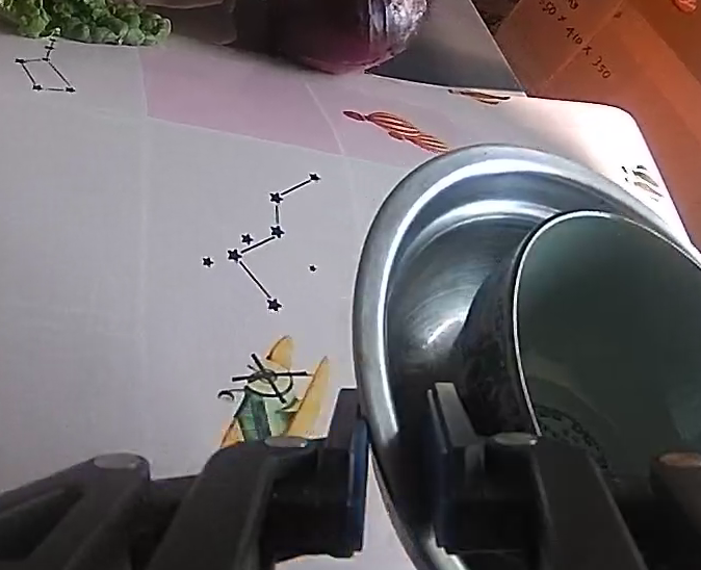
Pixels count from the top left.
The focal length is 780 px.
**depth from camera for pixel (513, 21)
Round it.**
107 centimeters

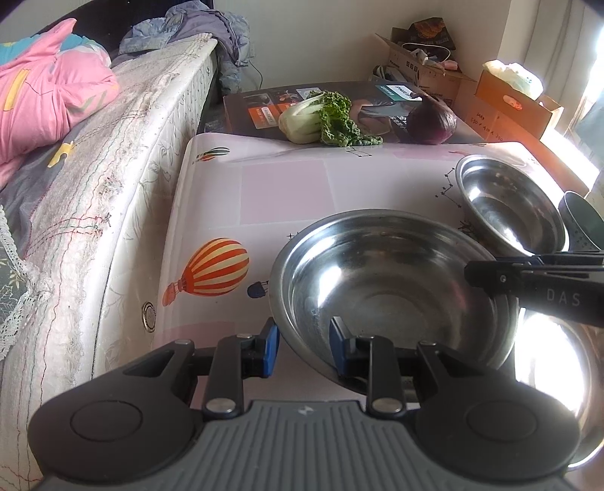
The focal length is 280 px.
**depth from camera for pixel (85, 211)
Round it.**
22 centimeters

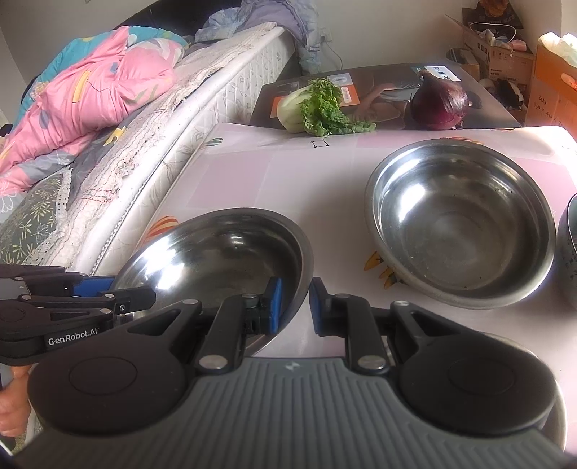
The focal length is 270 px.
**depth from camera for pixel (337, 34)
Round it.**
131 centimeters

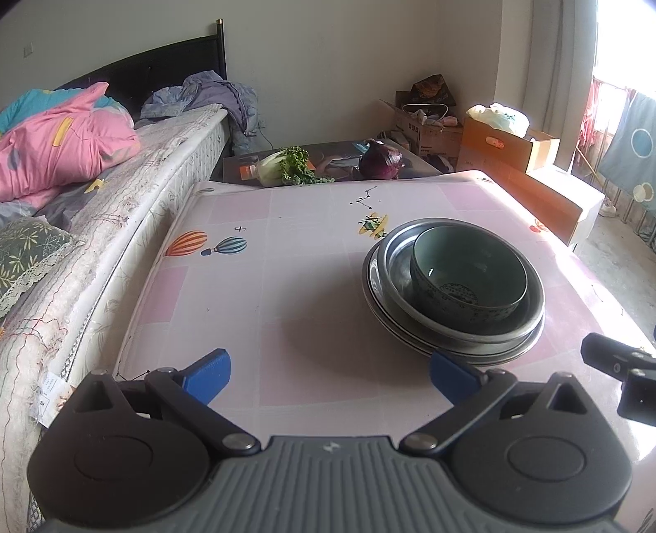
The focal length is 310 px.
**depth from camera for pixel (217, 265)
Round it.**
37 centimeters

